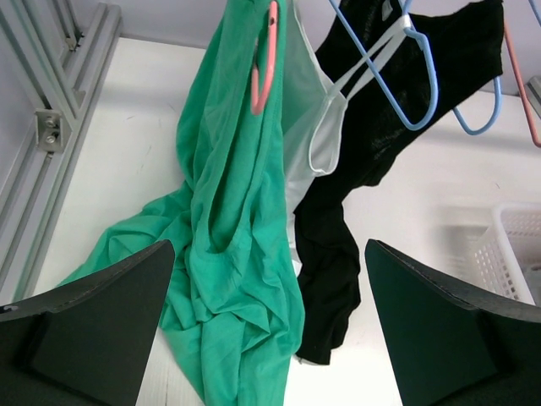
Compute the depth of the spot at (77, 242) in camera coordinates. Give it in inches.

17.3in

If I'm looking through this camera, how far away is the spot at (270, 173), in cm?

30.2cm

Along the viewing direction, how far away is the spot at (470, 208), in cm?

61.1cm

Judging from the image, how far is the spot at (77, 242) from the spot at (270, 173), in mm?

303mm

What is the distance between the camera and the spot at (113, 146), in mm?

525mm

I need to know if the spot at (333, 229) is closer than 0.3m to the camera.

no

